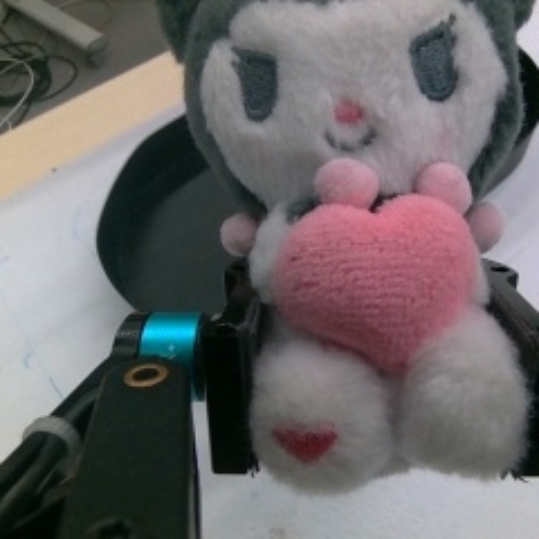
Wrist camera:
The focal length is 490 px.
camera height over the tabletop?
approximately 236 millimetres
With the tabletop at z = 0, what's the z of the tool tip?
approximately 135 millimetres
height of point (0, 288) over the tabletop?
approximately 0 millimetres
